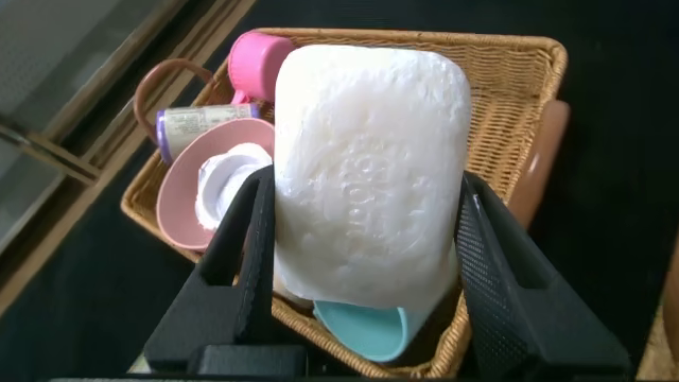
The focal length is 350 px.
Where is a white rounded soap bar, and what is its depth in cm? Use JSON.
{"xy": [369, 175], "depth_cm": 11.3}
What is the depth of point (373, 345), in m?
0.225
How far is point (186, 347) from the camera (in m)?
0.072
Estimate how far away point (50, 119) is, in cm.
203.0
